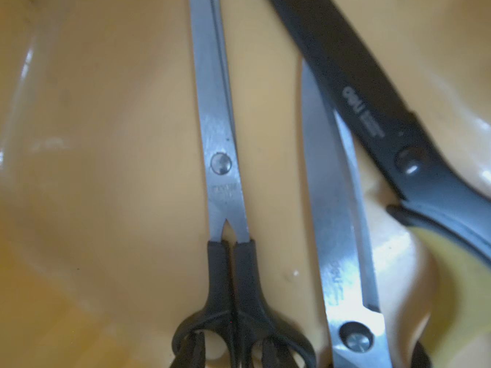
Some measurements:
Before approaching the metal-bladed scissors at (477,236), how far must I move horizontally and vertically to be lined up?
Move 2.6 inches to the right and 1.9 inches up to align with the metal-bladed scissors at (477,236).
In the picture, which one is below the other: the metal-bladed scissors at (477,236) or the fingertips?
The fingertips appear below the metal-bladed scissors at (477,236) in the picture.
